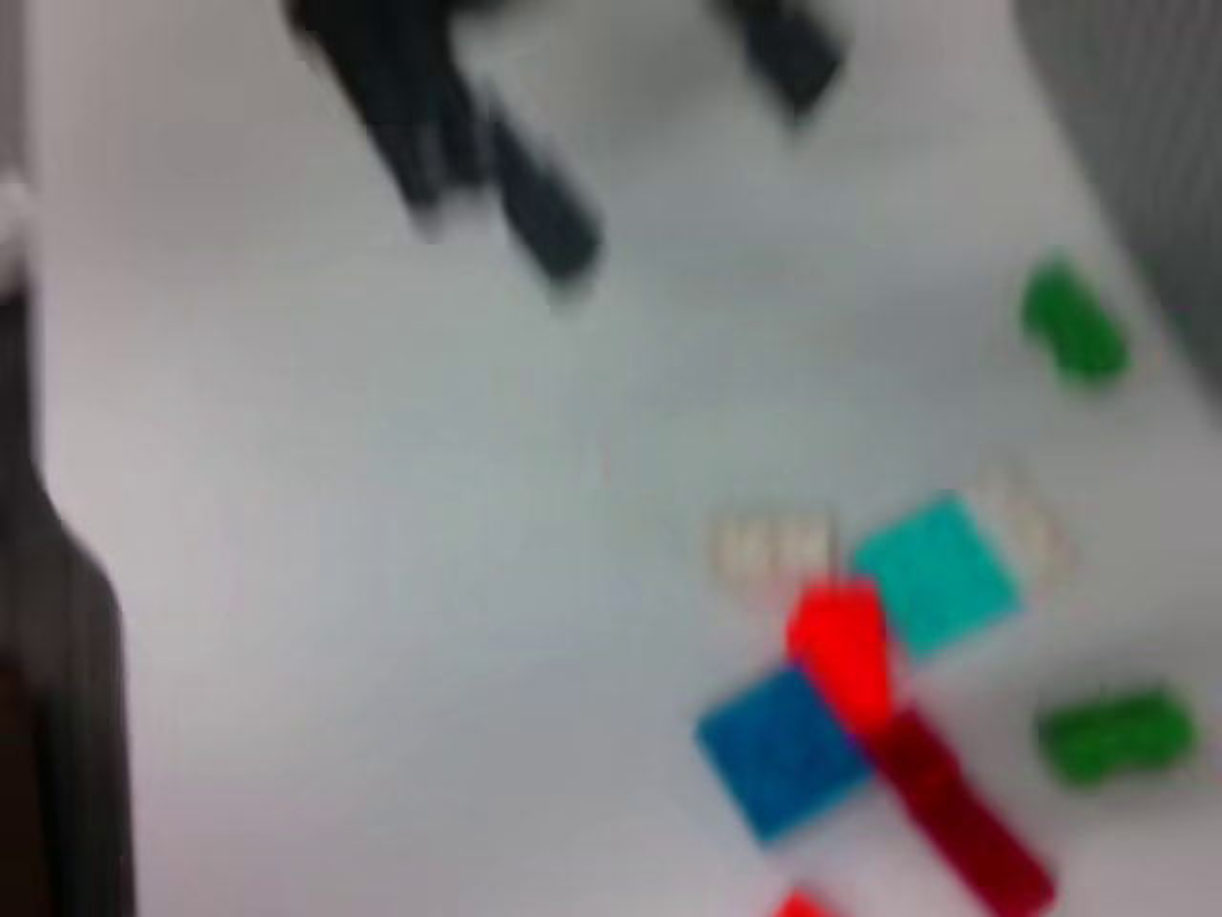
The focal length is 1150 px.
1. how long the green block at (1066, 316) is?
34 mm
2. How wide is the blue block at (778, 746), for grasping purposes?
29 mm
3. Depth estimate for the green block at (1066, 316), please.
294 mm
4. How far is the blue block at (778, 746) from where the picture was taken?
267 mm
